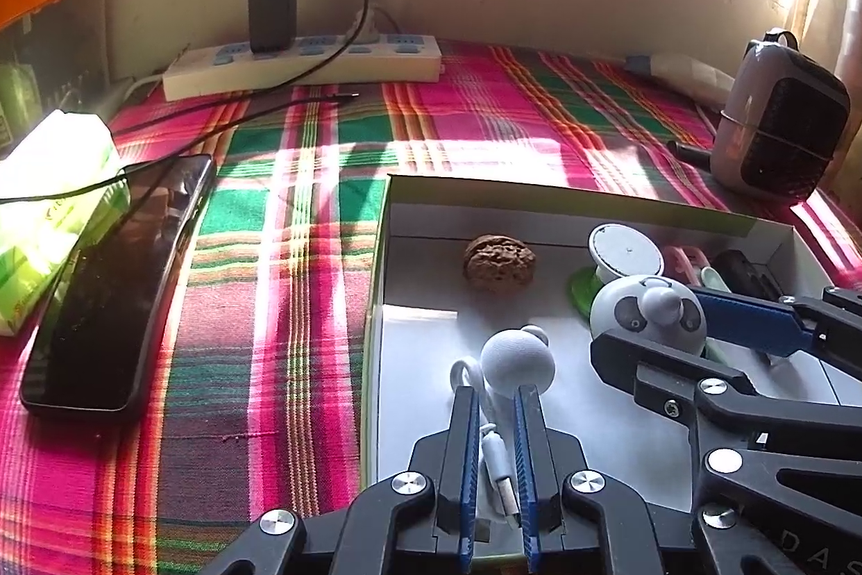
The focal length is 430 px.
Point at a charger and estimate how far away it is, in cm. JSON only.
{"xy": [272, 14], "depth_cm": 26.8}
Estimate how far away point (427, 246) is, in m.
0.194
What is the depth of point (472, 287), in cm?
18.2
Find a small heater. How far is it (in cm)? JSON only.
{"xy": [779, 123], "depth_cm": 25.3}
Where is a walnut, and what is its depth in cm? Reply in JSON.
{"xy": [500, 262], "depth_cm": 16.6}
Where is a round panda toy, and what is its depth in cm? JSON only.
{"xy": [647, 314], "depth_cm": 13.7}
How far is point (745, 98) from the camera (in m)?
0.258
